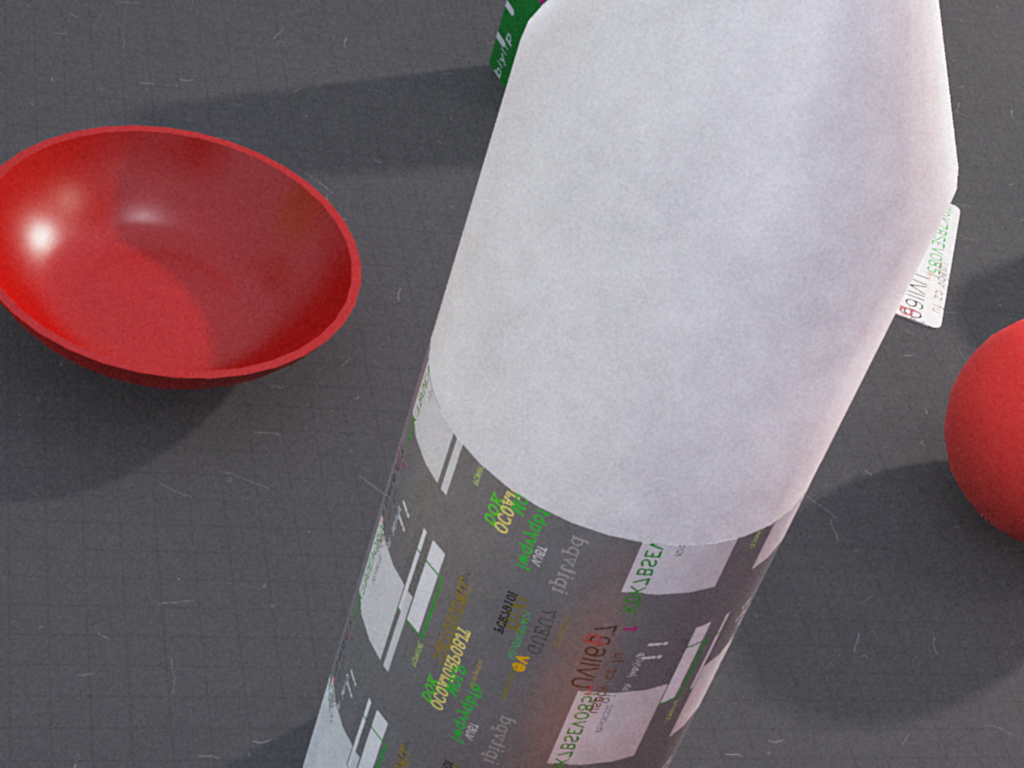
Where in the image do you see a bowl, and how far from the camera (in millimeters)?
(171, 256), 660 millimeters

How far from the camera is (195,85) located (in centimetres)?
74.1

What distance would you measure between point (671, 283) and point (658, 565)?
7.3 cm

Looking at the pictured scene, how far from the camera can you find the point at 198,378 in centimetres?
58.5

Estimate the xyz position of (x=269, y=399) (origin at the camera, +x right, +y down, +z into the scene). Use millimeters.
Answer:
(-77, 5, 628)

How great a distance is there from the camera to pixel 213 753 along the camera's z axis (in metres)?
0.524

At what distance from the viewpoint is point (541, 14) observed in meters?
0.378

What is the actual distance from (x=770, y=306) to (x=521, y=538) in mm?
80

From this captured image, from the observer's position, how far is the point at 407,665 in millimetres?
447

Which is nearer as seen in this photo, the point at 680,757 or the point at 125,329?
the point at 680,757

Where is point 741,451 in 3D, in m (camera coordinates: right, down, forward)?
(0.045, 0.013, 0.385)

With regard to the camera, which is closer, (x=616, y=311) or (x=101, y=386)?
(x=616, y=311)

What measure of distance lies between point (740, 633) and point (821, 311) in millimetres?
259

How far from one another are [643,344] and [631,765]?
0.133 meters

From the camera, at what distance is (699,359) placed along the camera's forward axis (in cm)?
36.6

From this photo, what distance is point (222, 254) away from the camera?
0.666m

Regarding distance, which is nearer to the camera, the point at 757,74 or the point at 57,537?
the point at 757,74

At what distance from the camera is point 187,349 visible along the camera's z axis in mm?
629
